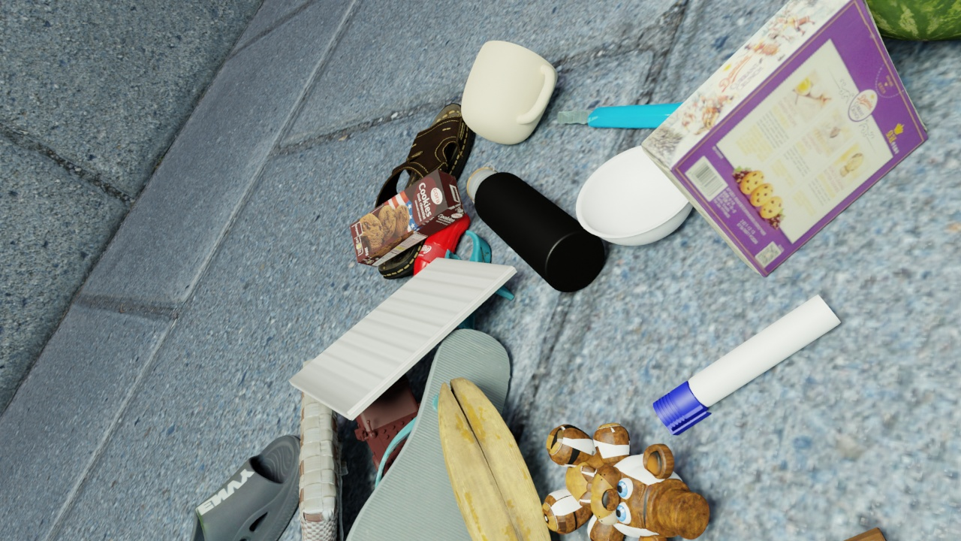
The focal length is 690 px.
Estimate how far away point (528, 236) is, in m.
0.674
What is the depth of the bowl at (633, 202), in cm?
60.0
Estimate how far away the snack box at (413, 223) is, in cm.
79.6
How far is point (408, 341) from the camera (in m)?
0.670
